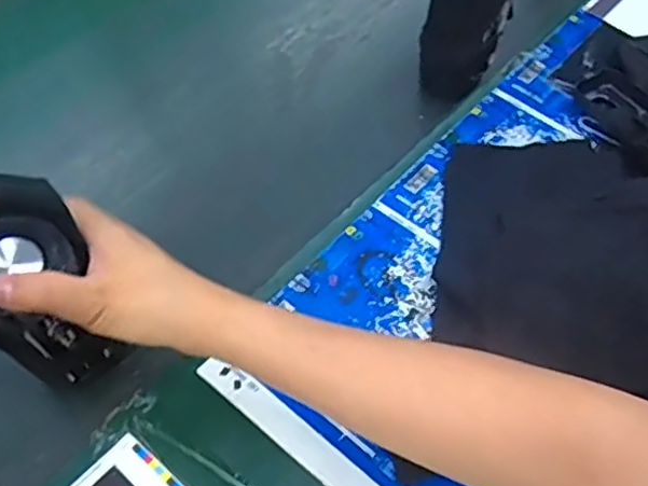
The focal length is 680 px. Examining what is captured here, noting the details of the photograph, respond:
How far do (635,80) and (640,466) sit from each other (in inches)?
16.91

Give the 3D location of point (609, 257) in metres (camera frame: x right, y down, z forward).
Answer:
(0.195, 0.010, 0.452)

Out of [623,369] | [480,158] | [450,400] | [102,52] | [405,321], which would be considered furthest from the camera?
[102,52]

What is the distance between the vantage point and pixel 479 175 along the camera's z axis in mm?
552

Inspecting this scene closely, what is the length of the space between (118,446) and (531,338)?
0.926 feet

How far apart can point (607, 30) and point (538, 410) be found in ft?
1.552

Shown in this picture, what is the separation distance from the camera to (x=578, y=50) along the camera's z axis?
0.648 metres

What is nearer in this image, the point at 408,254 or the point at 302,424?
the point at 302,424

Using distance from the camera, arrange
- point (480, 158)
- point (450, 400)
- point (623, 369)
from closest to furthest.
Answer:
point (450, 400)
point (623, 369)
point (480, 158)

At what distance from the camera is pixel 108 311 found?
1.265ft

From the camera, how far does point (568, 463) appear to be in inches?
12.76

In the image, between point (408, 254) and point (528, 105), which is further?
point (528, 105)

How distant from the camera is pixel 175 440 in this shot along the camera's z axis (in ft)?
1.463

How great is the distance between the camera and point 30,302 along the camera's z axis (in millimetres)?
362

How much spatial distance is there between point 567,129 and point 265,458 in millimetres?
384

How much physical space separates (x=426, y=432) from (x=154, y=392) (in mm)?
198

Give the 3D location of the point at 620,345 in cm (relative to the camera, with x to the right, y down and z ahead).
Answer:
(19.0, 6.6, 42.6)

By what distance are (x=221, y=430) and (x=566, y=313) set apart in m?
0.241

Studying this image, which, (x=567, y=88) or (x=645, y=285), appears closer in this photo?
(x=645, y=285)

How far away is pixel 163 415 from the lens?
45.6 centimetres

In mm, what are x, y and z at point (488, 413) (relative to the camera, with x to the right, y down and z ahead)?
(85, 87, 344)

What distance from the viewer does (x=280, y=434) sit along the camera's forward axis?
1.461 feet

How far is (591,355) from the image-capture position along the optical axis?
0.434 m
